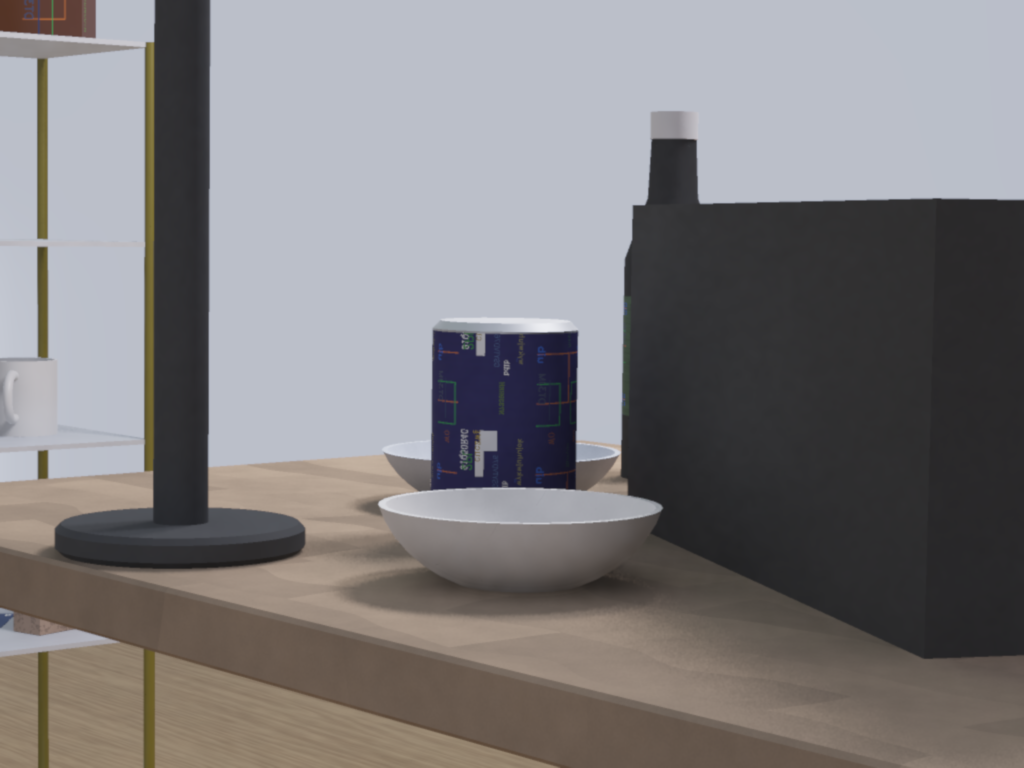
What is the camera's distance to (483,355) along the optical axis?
1089mm

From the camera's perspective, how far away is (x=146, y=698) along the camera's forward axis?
2347 millimetres

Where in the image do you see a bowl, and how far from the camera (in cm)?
(520, 545), 92.2 cm

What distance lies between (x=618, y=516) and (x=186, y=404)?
8.33 inches

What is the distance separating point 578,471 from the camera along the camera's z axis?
1.207 meters

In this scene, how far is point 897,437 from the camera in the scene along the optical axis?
33.08 inches

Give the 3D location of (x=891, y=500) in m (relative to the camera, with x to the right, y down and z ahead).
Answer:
(0.145, 0.045, 0.846)

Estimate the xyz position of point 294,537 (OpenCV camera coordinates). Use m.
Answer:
(-0.103, 0.072, 1.043)

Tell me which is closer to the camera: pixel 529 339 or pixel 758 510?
pixel 758 510

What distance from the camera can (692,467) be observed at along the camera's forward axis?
107.8 centimetres

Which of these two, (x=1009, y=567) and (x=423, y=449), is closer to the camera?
(x=1009, y=567)

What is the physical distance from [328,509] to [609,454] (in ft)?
0.544

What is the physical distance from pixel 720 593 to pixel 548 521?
0.107 m

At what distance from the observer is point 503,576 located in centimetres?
93.8

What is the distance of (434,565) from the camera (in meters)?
0.952

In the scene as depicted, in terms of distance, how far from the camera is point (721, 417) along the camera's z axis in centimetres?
103.6

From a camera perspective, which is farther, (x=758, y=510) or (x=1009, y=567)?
(x=758, y=510)

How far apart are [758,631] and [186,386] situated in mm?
321
